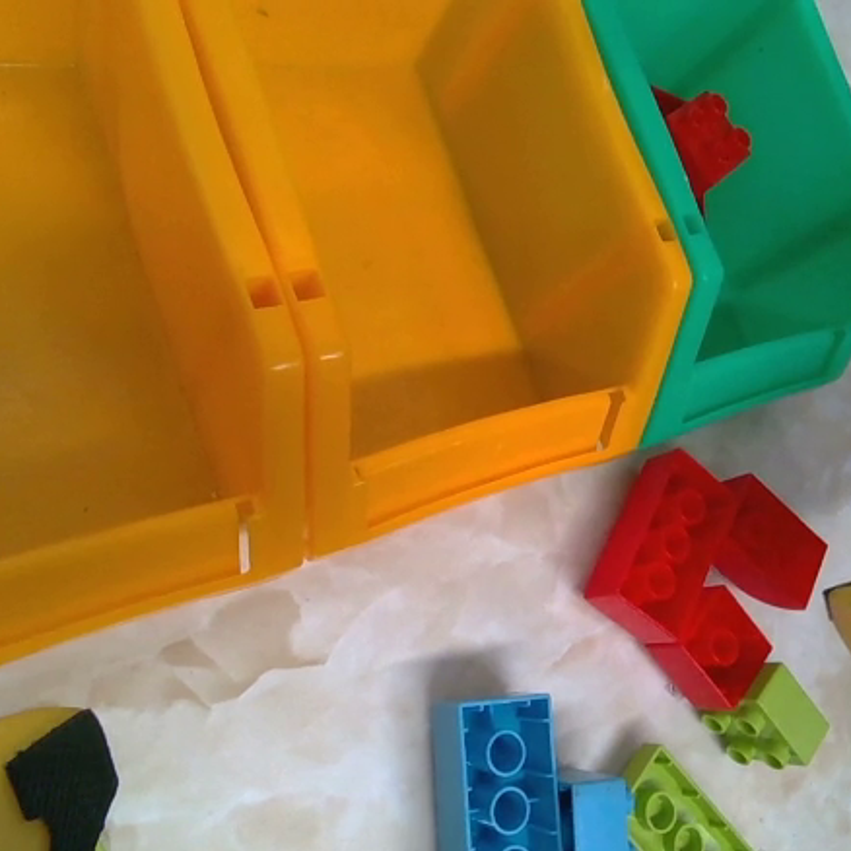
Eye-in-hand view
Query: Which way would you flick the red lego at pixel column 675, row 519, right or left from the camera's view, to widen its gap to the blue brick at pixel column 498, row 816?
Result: right
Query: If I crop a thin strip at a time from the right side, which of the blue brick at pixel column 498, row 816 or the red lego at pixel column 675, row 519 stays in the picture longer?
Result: the blue brick
